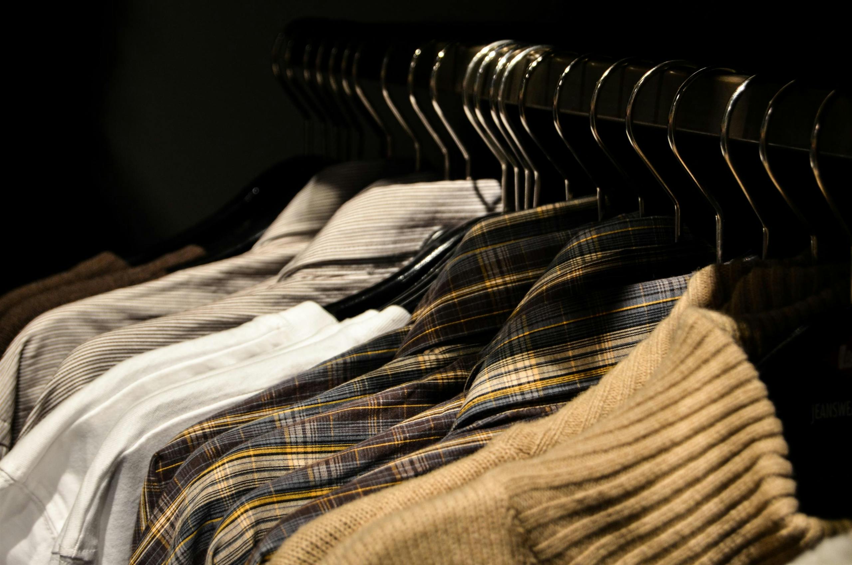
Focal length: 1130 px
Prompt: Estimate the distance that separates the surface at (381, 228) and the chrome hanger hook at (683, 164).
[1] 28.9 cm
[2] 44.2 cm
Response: [1] 28.9 cm

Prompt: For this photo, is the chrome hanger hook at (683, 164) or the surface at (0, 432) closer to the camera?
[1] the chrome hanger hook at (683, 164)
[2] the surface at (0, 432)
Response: [1] the chrome hanger hook at (683, 164)

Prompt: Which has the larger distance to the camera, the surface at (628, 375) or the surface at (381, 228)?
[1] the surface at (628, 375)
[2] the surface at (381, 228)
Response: [2] the surface at (381, 228)

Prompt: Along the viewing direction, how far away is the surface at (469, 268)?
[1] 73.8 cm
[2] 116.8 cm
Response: [1] 73.8 cm

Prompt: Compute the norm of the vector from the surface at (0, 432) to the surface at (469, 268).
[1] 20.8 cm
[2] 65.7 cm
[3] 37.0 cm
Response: [3] 37.0 cm

